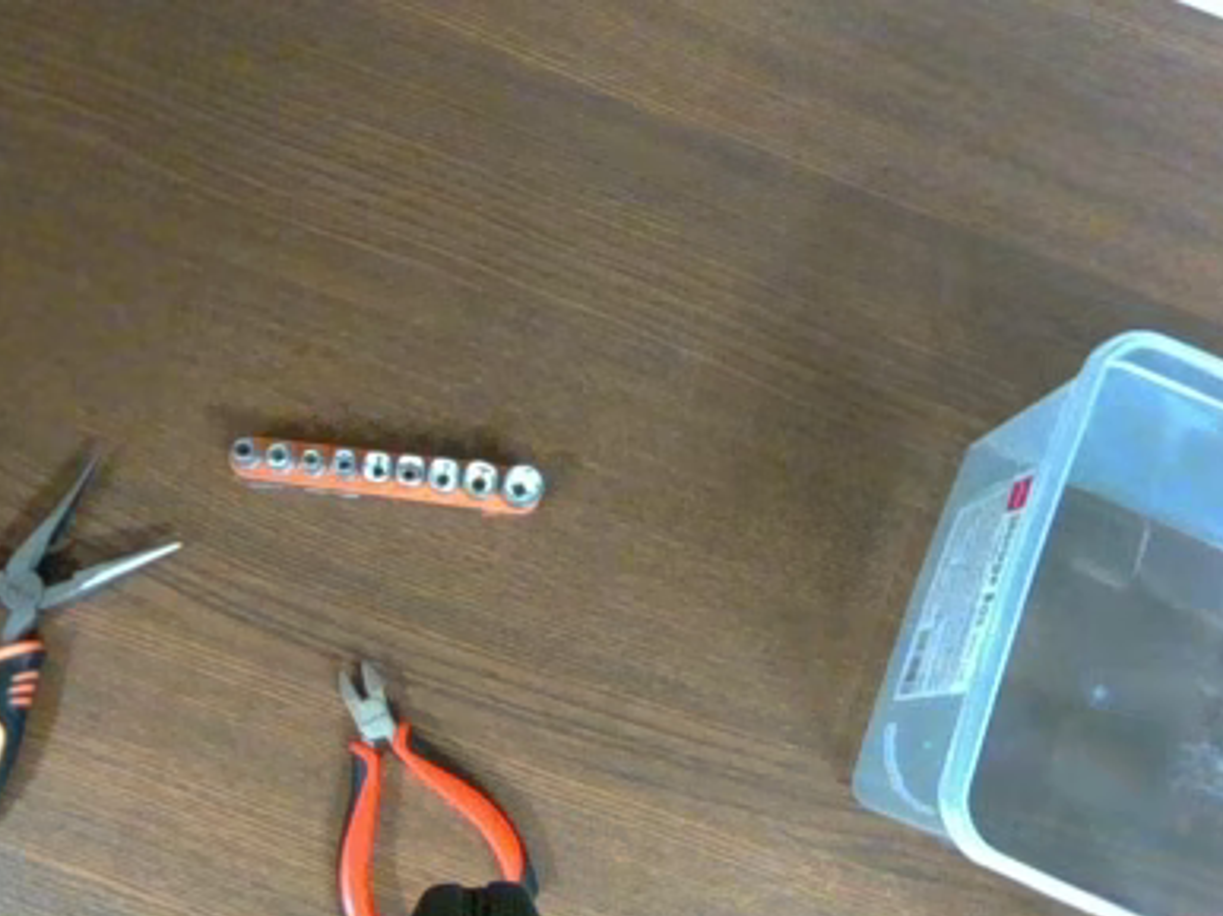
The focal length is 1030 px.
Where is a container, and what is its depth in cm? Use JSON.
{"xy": [1211, 543], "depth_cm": 43.6}
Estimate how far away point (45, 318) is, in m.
0.412
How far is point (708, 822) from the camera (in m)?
0.401
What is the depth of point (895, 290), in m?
0.442
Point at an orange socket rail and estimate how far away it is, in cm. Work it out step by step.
Location: (331, 470)
Edge pixels: (231, 457), (542, 494)
Span in the image = sqrt((542 - 231)**2 + (494 - 457)**2) = 313 px
Physical span ~ 12.1 cm
Depth = focal length * physical span / span in the image = 1030 * 12.1 / 313 = 39.8 cm
